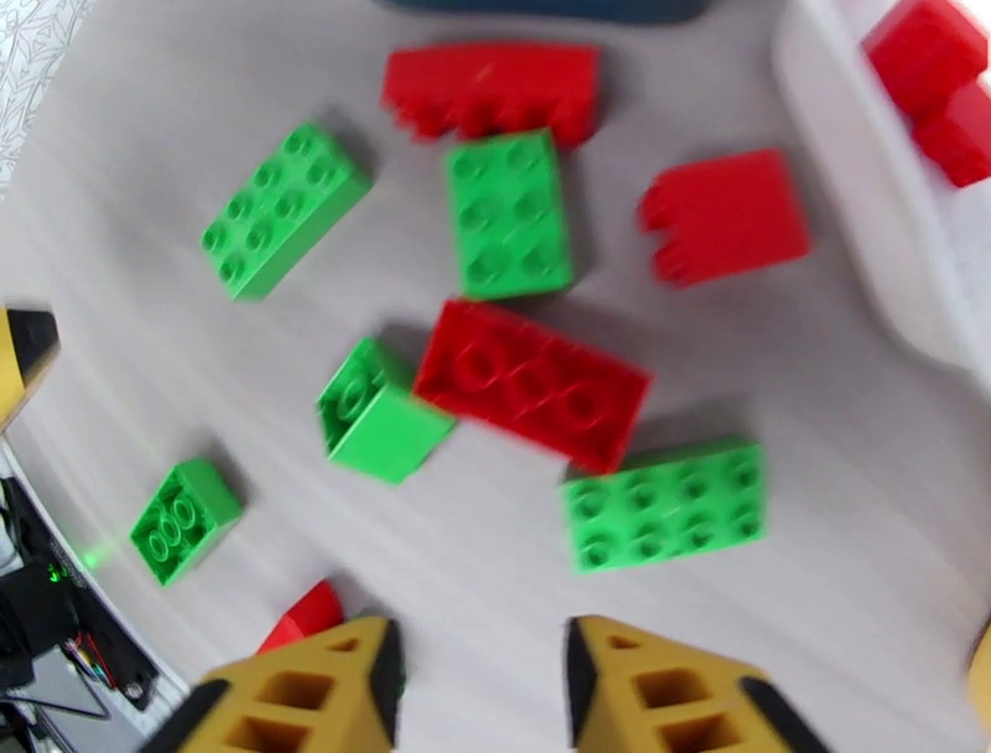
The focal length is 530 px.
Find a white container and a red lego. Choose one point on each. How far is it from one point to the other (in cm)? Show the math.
White container: at (917, 230), depth ~ 8.2 cm
Red lego: at (501, 369), depth ~ 15.0 cm
Gap in the image plane ~ 9.9 cm
Depth gap = 15.0 - 8.2 = 6.8 cm
Total distance = sqrt(gap in the image plane**2 + depth gap**2) = sqrt(9.9**2 + 6.8**2) = 12.0 cm
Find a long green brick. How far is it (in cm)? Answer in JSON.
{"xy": [693, 500], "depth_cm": 14.0}
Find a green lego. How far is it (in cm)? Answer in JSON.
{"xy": [307, 183], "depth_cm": 15.7}
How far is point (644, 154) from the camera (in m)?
0.15
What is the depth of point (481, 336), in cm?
15.2
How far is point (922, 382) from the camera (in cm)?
13.8
